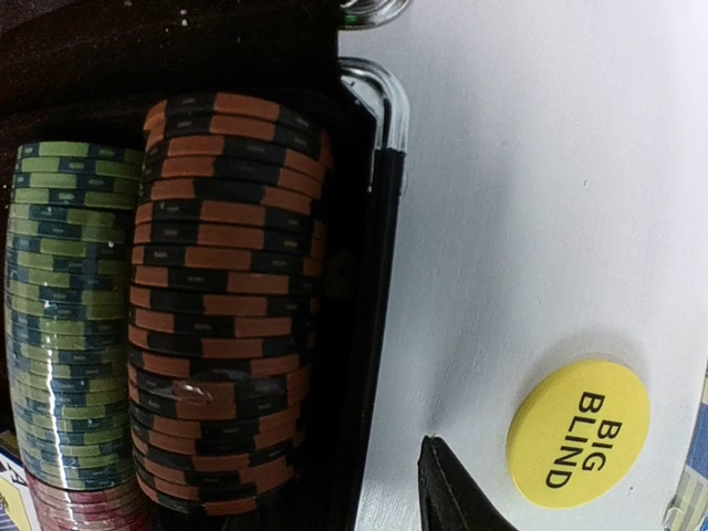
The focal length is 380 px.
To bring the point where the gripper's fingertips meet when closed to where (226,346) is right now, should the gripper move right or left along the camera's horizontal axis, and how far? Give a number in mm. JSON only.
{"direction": "left", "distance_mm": 19}

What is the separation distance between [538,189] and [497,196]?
0.49 inches

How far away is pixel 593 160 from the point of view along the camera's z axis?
92 millimetres

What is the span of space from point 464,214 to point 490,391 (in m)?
0.049

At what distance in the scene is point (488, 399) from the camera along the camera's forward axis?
0.318 feet

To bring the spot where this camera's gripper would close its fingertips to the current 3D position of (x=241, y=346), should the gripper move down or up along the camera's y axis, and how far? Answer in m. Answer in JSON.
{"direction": "up", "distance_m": 0.039}

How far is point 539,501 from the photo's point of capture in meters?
0.092

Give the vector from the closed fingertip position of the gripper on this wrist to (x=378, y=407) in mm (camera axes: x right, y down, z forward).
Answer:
(10, -13, 7)

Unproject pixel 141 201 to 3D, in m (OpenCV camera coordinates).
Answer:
(-0.037, -0.012, 0.062)

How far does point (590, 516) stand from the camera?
0.306ft

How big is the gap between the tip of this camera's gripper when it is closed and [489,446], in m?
0.043

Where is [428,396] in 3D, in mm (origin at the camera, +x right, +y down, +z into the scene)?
(23, 36, 99)

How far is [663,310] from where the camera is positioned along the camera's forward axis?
9.0cm

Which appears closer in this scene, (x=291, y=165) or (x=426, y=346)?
(x=291, y=165)

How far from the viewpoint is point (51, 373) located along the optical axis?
2.39 inches

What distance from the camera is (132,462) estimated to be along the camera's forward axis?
0.071m

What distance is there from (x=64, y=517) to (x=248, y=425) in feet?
0.208

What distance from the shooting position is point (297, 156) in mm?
67

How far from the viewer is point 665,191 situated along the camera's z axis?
89 mm

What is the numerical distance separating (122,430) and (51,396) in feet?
0.058

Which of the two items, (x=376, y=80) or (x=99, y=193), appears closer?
(x=99, y=193)

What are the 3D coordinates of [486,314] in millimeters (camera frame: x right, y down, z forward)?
(37, 13, 97)

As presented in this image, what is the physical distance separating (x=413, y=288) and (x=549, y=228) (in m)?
0.042

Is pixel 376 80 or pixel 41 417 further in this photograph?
pixel 376 80

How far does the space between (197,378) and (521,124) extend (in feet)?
0.332
